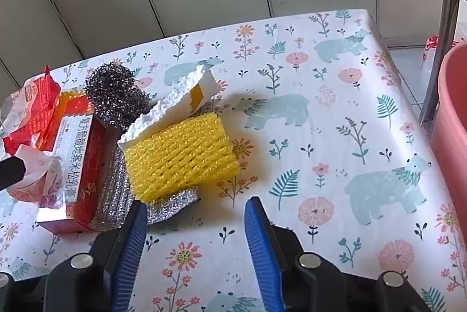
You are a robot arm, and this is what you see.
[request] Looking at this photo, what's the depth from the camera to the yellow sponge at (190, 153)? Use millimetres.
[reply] approximately 203 millimetres
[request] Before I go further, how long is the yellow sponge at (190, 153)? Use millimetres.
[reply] approximately 77 millimetres
